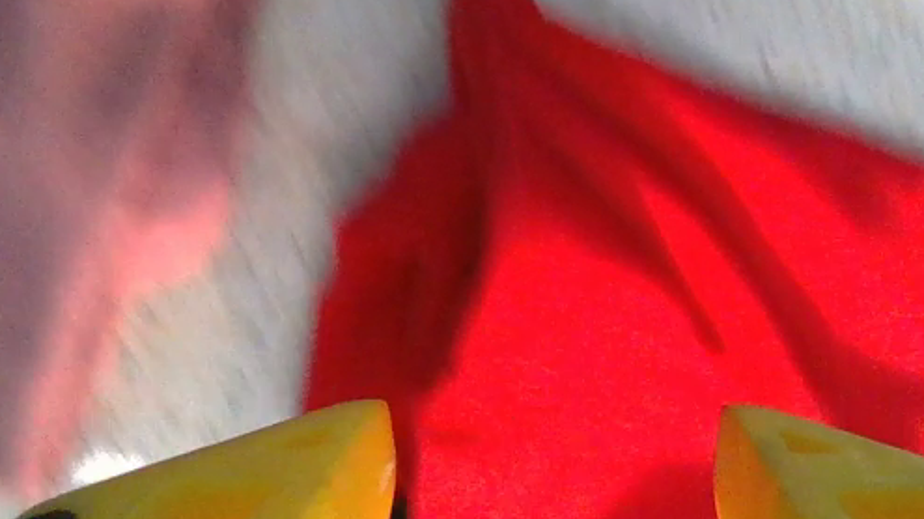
Q1. Advancing 8 cm: do the gripper fingertips stop short of the pink cloth at pixel column 96, row 103?
1) Yes
2) No
A1. 2) No

Q2. To avoid a collision with the red cloth at pixel column 728, row 292, should the gripper sidestep left or right?
1) right
2) left
A2. 2) left

Q3. Which 3D move takes the red cloth at pixel column 728, row 292 to the pink cloth at pixel column 96, row 103, stated as camera left/right, up/down and forward/back distances?
1) left 12.7 cm / down 4.3 cm / back 6.3 cm
2) right 12.7 cm / down 4.3 cm / back 6.3 cm
3) right 12.7 cm / up 4.3 cm / back 6.3 cm
4) left 12.7 cm / up 4.3 cm / back 6.3 cm
A3. 4) left 12.7 cm / up 4.3 cm / back 6.3 cm

